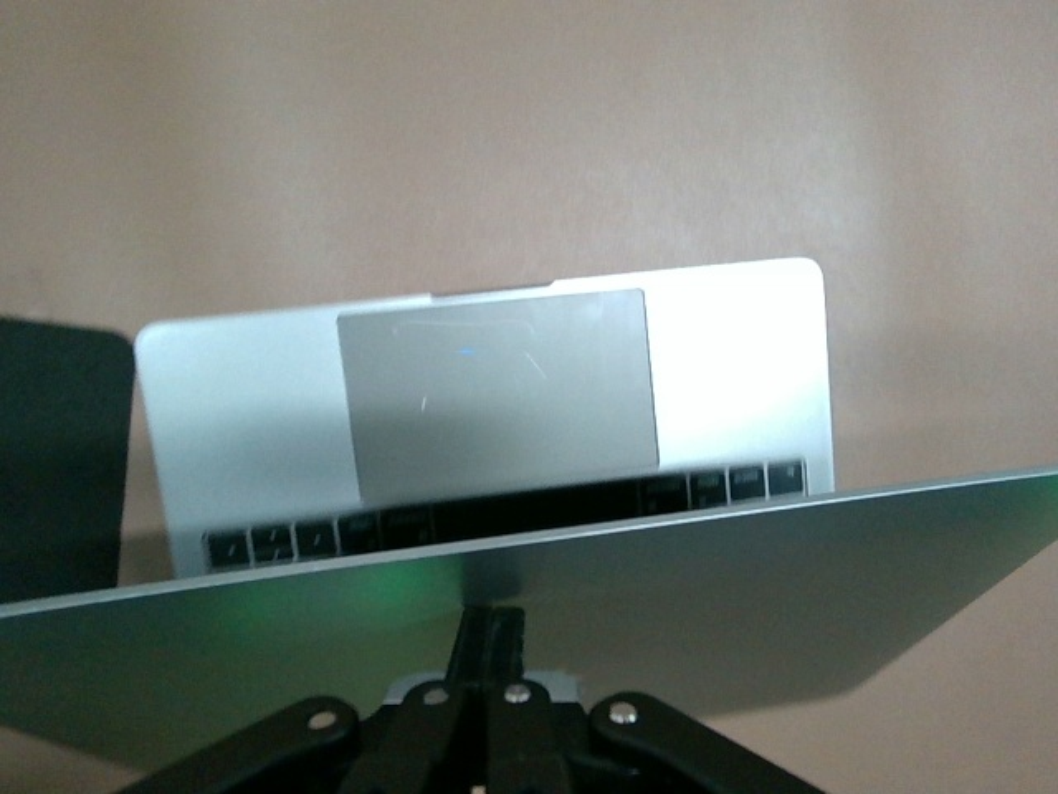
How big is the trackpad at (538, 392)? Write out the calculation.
Actual size ~ 13.4 cm
Opposite edges: (350, 410), (649, 383)
Size in the image = sqrt((649 - 350)**2 + (410 - 383)**2) = 300 px
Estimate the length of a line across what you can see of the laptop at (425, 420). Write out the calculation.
Actual size ~ 30.3 cm
Opposite edges: (155, 451), (827, 376)
Size in the image = sqrt((827 - 155)**2 + (451 - 376)**2) = 676 px
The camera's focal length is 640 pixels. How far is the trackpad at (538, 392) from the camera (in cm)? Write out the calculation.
Depth = focal length * actual size / size in the image = 640 * 13.4 / 300 = 28.6 cm
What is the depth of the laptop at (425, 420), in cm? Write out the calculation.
Depth = focal length * actual size / size in the image = 640 * 30.3 / 676 = 28.7 cm
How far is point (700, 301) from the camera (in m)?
0.29
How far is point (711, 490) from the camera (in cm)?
29.8
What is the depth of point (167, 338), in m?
0.27
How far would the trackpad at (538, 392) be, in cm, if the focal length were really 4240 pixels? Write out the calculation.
Depth = focal length * actual size / size in the image = 4240 * 13.4 / 300 = 189.4 cm
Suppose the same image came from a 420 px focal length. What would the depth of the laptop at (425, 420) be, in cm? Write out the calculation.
Depth = focal length * actual size / size in the image = 420 * 30.3 / 676 = 18.8 cm
